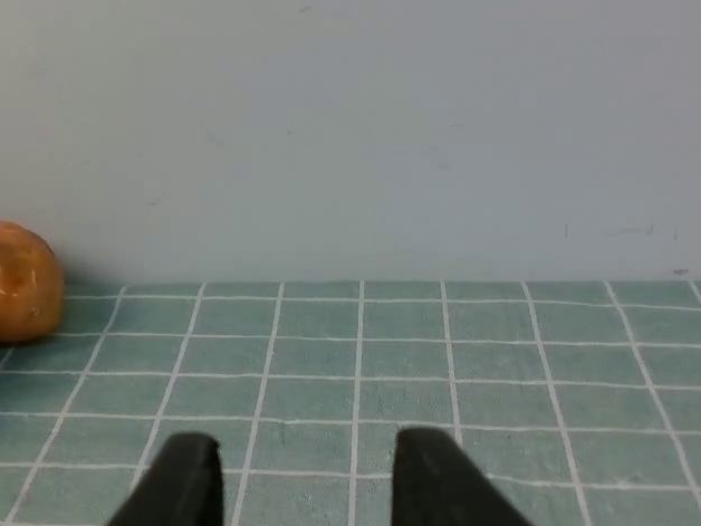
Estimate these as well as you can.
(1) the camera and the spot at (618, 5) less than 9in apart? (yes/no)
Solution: no
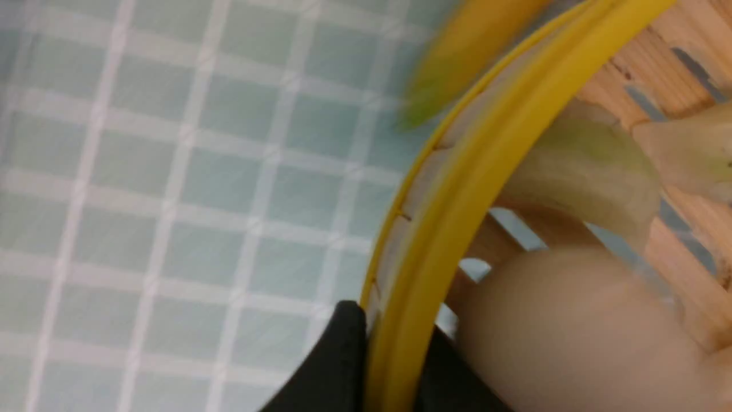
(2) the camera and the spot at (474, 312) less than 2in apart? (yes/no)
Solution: no
